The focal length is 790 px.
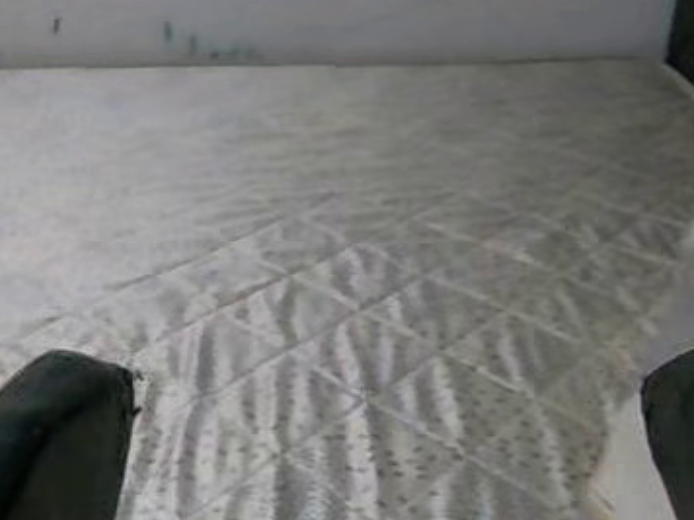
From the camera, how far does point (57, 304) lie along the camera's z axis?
0.76 metres

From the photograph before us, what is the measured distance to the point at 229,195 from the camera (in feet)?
3.10

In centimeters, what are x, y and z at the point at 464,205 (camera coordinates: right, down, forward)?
(13.5, -6.1, 92.7)

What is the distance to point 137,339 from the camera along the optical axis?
0.71 meters

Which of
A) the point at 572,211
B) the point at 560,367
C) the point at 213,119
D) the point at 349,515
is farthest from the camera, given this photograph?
the point at 213,119

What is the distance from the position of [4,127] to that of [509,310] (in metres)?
0.76

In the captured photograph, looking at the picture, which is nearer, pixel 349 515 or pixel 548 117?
pixel 349 515

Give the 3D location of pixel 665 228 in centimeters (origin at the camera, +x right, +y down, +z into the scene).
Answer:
(34.9, -3.3, 88.5)

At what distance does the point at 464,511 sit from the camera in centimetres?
54.3

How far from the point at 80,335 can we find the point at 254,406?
190 mm

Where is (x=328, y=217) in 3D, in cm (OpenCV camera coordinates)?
(-2.2, -4.6, 90.3)

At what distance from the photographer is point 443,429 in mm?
613

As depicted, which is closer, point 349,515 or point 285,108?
point 349,515

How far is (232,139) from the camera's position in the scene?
42.57 inches

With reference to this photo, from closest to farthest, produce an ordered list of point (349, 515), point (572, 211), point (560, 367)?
point (349, 515) → point (560, 367) → point (572, 211)

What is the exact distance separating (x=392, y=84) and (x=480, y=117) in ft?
0.58

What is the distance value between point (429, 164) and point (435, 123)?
0.13 meters

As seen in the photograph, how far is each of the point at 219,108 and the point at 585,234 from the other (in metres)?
0.57

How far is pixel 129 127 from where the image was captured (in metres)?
1.12

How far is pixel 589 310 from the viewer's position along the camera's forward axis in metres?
0.75

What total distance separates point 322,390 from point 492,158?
1.616ft

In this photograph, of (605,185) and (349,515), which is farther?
(605,185)

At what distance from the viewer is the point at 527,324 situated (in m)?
0.73
